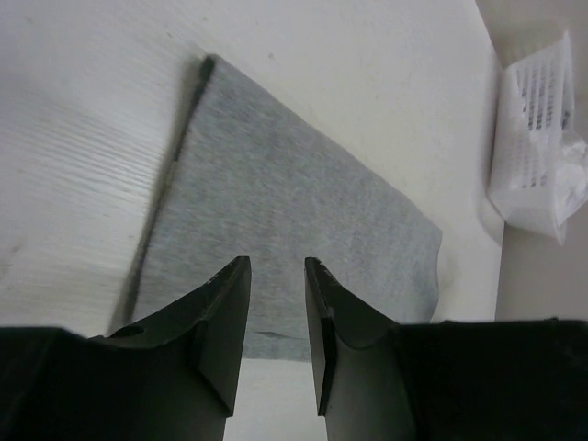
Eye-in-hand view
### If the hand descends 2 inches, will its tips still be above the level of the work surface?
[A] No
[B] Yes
B

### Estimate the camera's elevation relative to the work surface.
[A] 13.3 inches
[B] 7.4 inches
B

